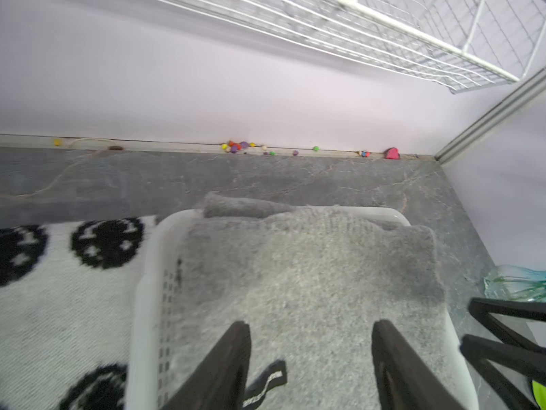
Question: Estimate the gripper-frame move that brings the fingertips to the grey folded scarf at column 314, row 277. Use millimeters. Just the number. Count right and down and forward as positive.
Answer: [9, 84, 116]

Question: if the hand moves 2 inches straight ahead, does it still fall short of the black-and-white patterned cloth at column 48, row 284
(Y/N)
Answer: Y.

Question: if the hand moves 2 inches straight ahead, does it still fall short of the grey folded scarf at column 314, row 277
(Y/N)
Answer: Y.

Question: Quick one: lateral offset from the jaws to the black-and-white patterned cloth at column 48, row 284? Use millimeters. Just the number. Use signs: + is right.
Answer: -241

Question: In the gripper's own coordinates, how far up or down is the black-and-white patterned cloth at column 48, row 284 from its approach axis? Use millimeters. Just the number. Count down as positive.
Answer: 73

